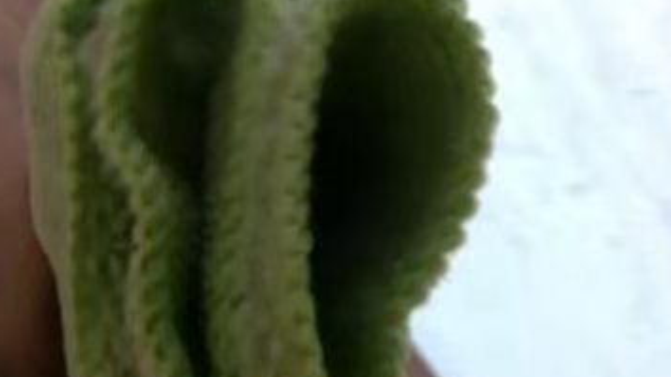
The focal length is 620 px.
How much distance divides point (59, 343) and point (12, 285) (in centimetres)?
2.1

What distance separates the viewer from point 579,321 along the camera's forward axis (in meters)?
0.303

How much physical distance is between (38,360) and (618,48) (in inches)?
8.71

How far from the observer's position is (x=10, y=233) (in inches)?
6.46

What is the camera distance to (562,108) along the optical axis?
0.251 meters

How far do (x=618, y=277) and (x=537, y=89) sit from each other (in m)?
0.100

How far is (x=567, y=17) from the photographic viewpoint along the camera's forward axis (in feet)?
0.768

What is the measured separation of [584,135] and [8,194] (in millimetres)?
211

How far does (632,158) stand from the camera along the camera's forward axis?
257 millimetres

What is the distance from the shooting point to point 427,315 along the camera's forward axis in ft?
0.983

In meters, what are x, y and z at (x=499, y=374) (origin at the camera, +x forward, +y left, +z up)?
(0.316, -0.082, -0.094)

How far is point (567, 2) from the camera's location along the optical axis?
23.1 cm

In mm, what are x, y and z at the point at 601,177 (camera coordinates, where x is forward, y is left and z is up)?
(264, -107, 4)

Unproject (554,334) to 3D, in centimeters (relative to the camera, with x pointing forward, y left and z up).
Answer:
(30.9, -10.6, -7.2)

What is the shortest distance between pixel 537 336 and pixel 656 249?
0.069 meters

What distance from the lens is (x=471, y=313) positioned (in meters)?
0.306

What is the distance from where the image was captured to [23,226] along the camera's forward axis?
167 mm
